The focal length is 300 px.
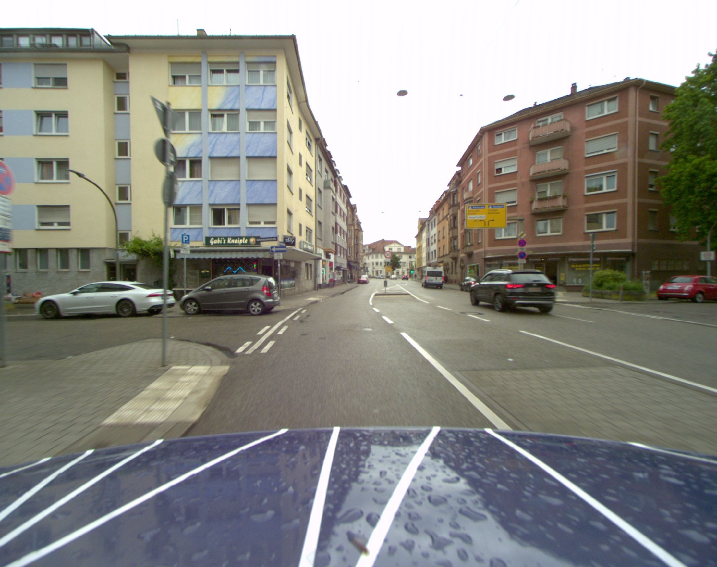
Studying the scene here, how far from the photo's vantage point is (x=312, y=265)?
27.1m

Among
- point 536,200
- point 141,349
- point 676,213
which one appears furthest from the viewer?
point 536,200

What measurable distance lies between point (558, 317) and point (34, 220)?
26.4 metres

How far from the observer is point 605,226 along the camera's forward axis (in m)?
26.2

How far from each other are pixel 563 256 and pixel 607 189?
621cm

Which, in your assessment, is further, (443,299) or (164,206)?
(443,299)

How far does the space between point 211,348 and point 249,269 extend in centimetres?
1526

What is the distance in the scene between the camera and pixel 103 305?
10.5 metres

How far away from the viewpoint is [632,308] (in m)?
16.7

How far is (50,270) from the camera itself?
52.7 feet

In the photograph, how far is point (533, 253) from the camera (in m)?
29.2

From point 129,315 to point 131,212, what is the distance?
8.78 meters

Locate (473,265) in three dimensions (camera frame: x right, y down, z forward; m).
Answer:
(13.53, -2.15, 36.30)

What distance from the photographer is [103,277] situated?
16359 millimetres

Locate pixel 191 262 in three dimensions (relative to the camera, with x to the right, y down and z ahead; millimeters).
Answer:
(-9894, -1230, 16723)

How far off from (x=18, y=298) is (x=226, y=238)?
12664mm

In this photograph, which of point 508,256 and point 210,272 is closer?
point 210,272

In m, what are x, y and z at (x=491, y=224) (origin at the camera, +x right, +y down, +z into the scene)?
(9.43, -4.23, 21.87)

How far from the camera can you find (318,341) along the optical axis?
7.31 m

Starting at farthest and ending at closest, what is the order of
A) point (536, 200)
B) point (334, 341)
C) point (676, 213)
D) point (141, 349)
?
point (536, 200) → point (676, 213) → point (334, 341) → point (141, 349)

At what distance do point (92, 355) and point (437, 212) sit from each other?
58386 mm

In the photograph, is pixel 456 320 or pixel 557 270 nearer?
pixel 456 320

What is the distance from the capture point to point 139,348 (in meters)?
6.72
